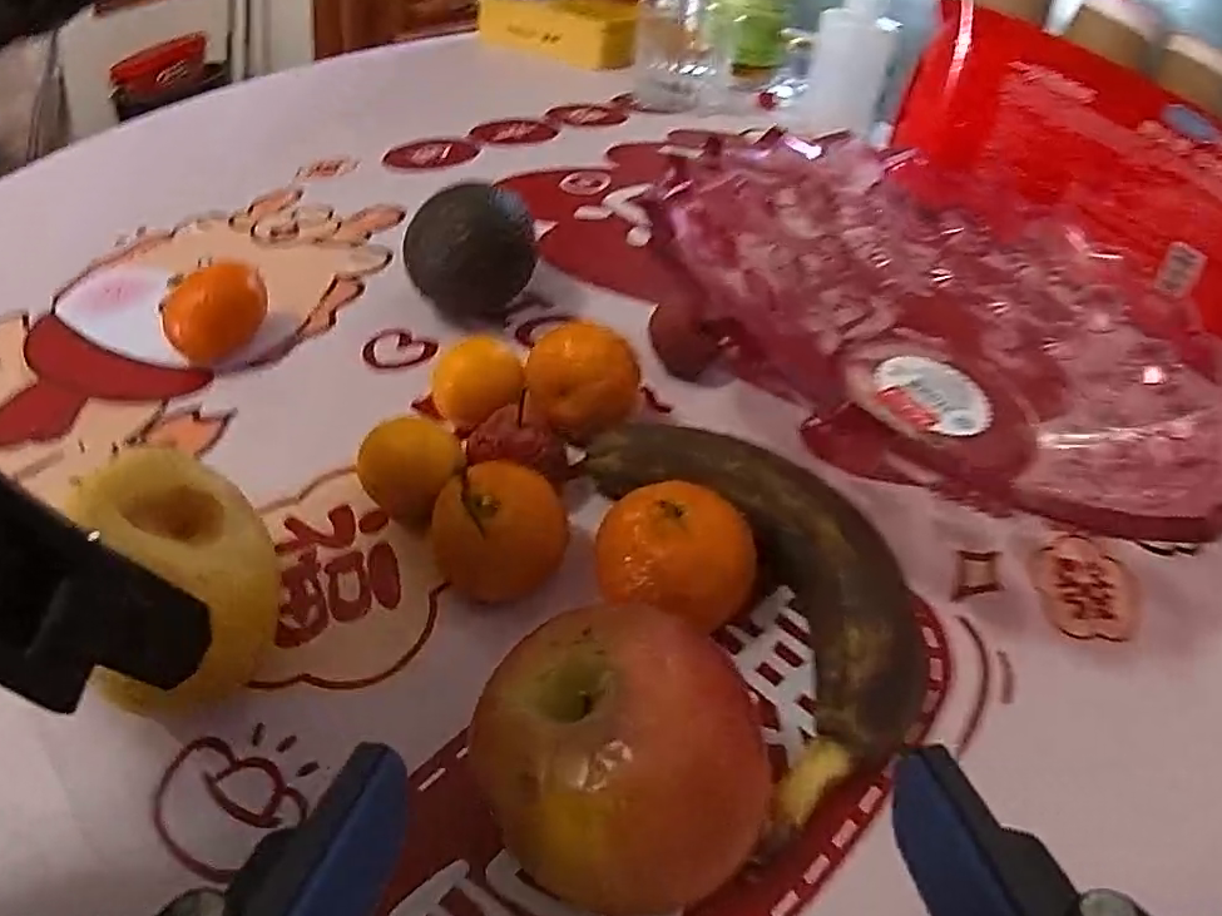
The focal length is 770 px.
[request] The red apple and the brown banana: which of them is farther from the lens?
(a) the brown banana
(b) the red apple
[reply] (a)
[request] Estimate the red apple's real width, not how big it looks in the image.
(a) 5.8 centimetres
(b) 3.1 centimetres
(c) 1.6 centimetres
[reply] (a)
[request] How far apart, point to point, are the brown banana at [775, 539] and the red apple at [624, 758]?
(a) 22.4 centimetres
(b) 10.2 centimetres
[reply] (b)
